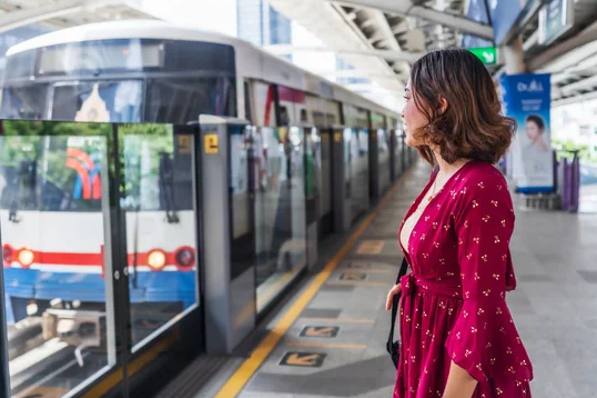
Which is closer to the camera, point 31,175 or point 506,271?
point 506,271

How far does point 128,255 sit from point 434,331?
9.88ft

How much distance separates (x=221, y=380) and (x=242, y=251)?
47.8 inches

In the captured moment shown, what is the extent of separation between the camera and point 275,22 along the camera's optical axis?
4110 cm

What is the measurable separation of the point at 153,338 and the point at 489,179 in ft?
10.6

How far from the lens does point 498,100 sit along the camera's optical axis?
1898mm

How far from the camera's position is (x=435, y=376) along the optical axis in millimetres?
1934

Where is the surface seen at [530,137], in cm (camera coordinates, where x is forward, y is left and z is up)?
(1377, -451, 119)

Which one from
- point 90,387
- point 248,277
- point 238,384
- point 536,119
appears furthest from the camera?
point 536,119

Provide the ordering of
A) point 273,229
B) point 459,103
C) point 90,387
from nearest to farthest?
point 459,103 → point 90,387 → point 273,229

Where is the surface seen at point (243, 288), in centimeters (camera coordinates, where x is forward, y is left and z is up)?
(563, 44, -71)

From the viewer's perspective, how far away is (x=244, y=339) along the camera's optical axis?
5622 mm

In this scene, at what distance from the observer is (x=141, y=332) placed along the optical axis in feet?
15.8

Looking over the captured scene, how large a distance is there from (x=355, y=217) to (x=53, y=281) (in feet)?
28.5

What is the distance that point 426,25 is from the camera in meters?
16.2

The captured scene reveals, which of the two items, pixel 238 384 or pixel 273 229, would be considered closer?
pixel 238 384

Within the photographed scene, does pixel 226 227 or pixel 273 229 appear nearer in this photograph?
pixel 226 227

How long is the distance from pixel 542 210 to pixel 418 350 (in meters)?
12.8

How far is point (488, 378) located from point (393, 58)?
20206 mm

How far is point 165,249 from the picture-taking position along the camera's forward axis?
5.26 metres

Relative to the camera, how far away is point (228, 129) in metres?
5.24

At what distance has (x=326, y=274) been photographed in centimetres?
826

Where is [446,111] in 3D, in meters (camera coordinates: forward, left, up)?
(1.85, -0.39, 0.23)
